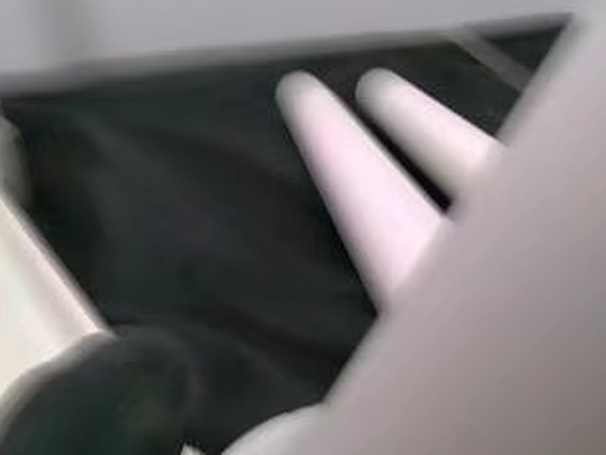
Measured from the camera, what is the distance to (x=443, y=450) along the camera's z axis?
84 mm

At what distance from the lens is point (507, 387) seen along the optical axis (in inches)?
3.19

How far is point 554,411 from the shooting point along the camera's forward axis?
0.074 metres

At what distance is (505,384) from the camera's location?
0.082 m

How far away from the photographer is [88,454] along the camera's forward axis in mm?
70

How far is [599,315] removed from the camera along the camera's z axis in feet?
0.243

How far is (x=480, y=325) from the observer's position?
0.301ft

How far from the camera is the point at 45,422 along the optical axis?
7.0 centimetres

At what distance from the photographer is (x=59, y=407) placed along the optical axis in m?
0.072
